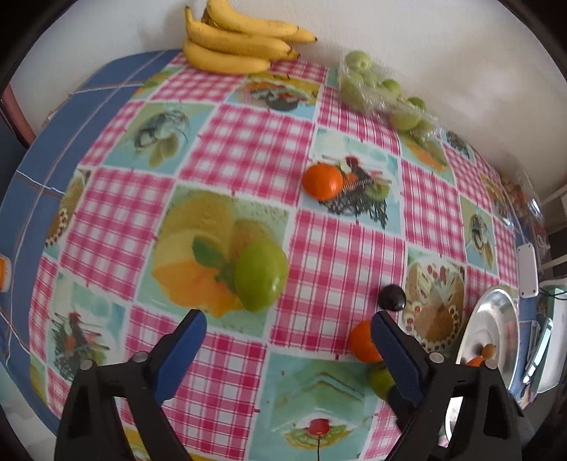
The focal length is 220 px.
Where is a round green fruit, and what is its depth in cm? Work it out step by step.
Location: (261, 275)
Opposite edges: (244, 247), (277, 300)
Span in the image = √((277 - 244)² + (300 - 247)²) = 62 px
Actual span ≈ 4.5 cm
Depth = focal length × actual span / span in the image = 220 × 4.5 / 62 = 16.0 cm
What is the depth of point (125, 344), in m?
0.137
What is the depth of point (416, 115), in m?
0.222
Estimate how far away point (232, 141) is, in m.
0.210
